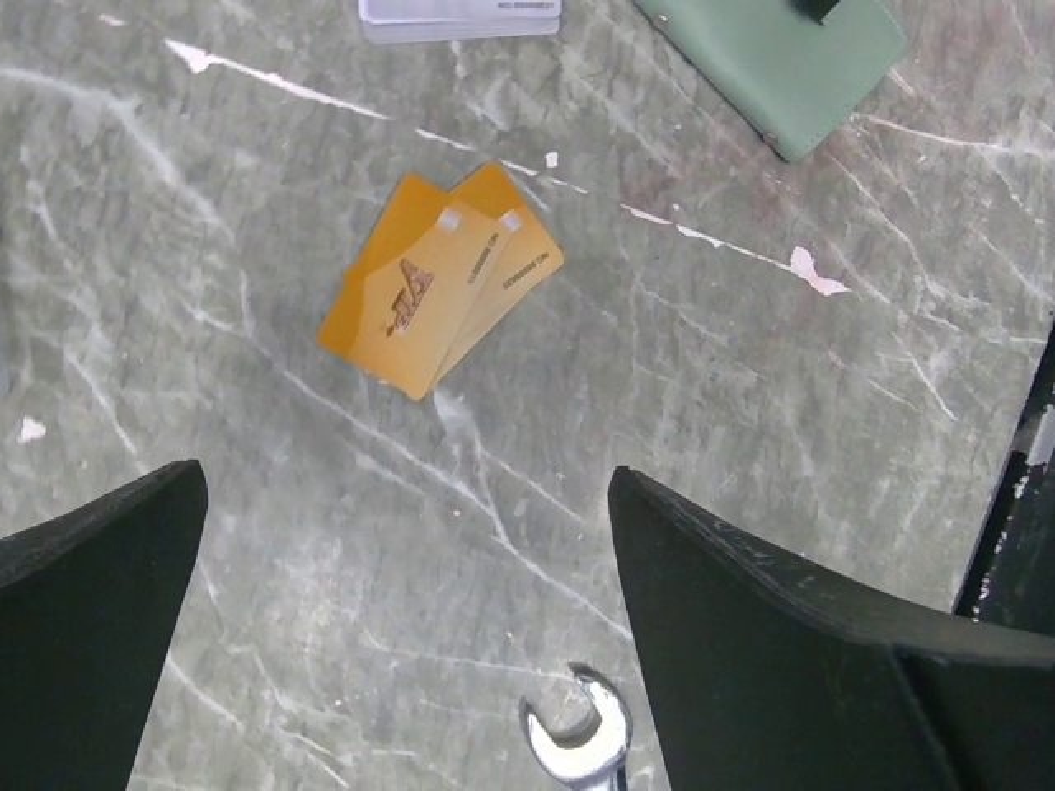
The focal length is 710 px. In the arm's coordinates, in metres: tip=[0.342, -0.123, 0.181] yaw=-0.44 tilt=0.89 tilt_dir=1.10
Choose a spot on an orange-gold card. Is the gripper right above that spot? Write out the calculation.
Orange-gold card: at (417, 276)
Going straight down, the gripper lands at: (407, 438)
Gap right in the image ~ 0.004 m
Gap up in the image ~ 0.071 m
Image right, in the arm's axes = (cos(yaw), sin(yaw)) = (cos(-0.44), sin(-0.44)) = (0.905, -0.426)
Image up, in the arm's axes = (-sin(yaw), cos(yaw)) = (0.426, 0.905)
Move = gap right * image right + gap up * image up = 0.004 * (0.905, -0.426) + 0.071 * (0.426, 0.905) = (0.034, 0.063) m
Target = tip + move = (0.342, -0.123) + (0.034, 0.063) = (0.376, -0.060) m
Length of the move = sqrt(0.034**2 + 0.063**2) = 0.072 m
Lined up (within 0.02 m)? 0.072 >= 0.02, so no
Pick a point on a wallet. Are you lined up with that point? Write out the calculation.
Wallet: at (797, 56)
Going straight down, the gripper lands at: (407, 438)
Gap right in the image ~ 0.173 m
Gap up in the image ~ 0.173 m
Image right, in the arm's axes = (cos(yaw), sin(yaw)) = (cos(-0.44), sin(-0.44)) = (0.905, -0.426)
Image up, in the arm's axes = (-sin(yaw), cos(yaw)) = (0.426, 0.905)
Move = gap right * image right + gap up * image up = 0.173 * (0.905, -0.426) + 0.173 * (0.426, 0.905) = (0.230, 0.083) m
Target = tip + move = (0.342, -0.123) + (0.230, 0.083) = (0.572, -0.040) m
Length of the move = sqrt(0.230**2 + 0.083**2) = 0.245 m
Lined up (within 0.02 m)? 0.245 >= 0.02, so no
